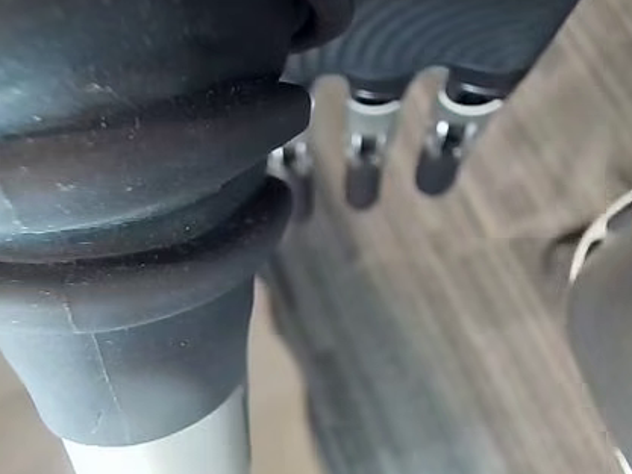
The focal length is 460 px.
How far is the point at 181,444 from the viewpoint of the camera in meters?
0.07

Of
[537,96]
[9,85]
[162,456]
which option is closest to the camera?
[9,85]

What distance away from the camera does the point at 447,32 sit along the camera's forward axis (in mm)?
88

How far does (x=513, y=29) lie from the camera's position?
0.299 ft

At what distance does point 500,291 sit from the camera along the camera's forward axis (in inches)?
22.18

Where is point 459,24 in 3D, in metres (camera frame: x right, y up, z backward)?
(0.027, 0.040, -0.087)

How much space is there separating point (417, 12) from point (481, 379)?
56.5 cm

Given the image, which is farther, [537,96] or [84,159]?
[537,96]

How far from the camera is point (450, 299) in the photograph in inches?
23.19

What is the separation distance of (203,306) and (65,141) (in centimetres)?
2.8

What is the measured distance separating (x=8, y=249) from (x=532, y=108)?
599mm

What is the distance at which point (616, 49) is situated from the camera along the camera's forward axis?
1.706 ft

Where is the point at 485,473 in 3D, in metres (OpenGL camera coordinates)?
(0.206, -0.288, -0.567)

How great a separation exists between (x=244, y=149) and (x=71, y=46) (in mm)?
21

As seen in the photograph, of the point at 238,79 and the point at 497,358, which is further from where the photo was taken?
the point at 497,358

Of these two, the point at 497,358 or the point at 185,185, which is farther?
the point at 497,358

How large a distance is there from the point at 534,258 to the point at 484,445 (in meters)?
0.24

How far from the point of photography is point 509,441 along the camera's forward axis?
21.89 inches

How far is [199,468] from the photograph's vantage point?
0.07 meters

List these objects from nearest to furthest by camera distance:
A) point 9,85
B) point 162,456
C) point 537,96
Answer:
point 9,85
point 162,456
point 537,96

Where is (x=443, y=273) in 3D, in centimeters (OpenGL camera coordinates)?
(16.3, -4.7, -59.4)

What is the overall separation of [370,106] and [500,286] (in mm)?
459

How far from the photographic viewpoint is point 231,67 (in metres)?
0.05
